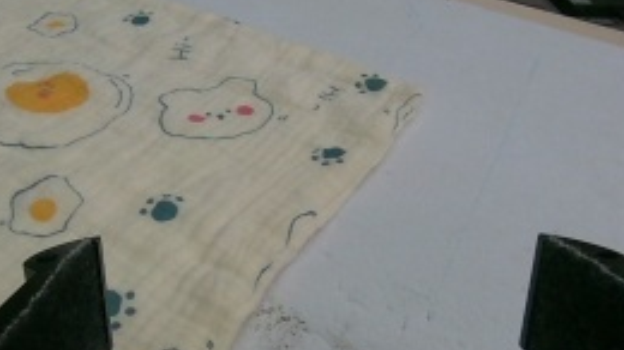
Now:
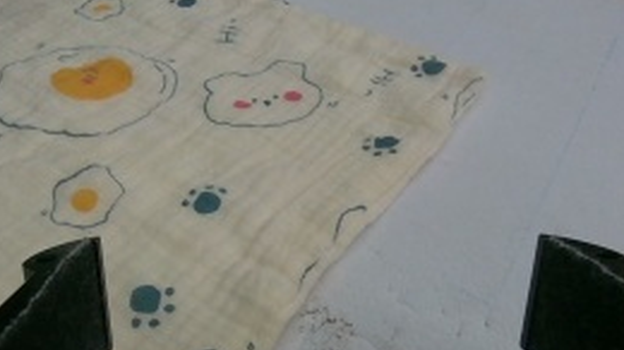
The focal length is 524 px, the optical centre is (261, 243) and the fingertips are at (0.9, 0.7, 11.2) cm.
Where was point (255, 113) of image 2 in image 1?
[209, 126]
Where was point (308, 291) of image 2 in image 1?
[263, 291]
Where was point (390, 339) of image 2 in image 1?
[340, 334]
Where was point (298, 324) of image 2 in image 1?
[254, 323]
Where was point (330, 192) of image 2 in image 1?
[281, 200]
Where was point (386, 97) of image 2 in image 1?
[332, 111]
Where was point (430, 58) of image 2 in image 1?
[373, 76]
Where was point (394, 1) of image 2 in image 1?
[338, 22]
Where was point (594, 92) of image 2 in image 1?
[520, 108]
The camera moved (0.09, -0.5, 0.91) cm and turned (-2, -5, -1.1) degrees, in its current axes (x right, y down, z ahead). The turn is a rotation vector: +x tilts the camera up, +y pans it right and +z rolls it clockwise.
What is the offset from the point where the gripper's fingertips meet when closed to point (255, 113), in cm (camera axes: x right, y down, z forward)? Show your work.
Same point in image 1: (209, 126)
Lens distortion: small
Without the rotation = (209, 126) rotated by (2, 5, 1.1) degrees = (257, 107)
Disparity in y = 107 - 113 = -6 px, too small to triangulate
Estimated depth ≈ 23.3 cm
Right of the camera = (x - centre x) · depth / focal length = (255 - 261) · 23.3 / 524 = -0.3 cm
Down from the camera = (y - centre y) · depth / focal length = (113 - 243) · 23.3 / 524 = -5.8 cm
From the fingertips = (right, down, depth) - fingertips = (-0.3, -5.8, 23.3) - (0.9, 0.7, 11.2) = (-1.2, -6.5, 12.1) cm
If I closed now, would that point be between the fingertips? no
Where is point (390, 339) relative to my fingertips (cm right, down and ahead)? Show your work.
Same point in image 1: (340, 334)
Lens distortion: small
Without the rotation = (340, 334) rotated by (2, 5, 1.1) degrees = (385, 319)
Disparity in y = 319 - 339 = -20 px
Pixels from centre = 319 - 243 = 76 px
Depth = (focal length · move down - pixels from centre · move ahead) / disparity = (524 · (-0.5) - 76 · 0.91) / (-20) = (-262 - 69.16) / (-20) = -331.16 / (-20) = 16.6 cm
Right of the camera = (x - centre x) · depth / focal length = (390 - 261) · 16.6 / 524 = 4.1 cm
Down from the camera = (y - centre y) · depth / focal length = (339 - 243) · 16.6 / 524 = 3.0 cm
From the fingertips = (right, down, depth) - fingertips = (4.1, 3.0, 16.6) - (0.9, 0.7, 11.2) = (3.2, 2.3, 5.4) cm
If I closed now, would that point be between the fingertips? no
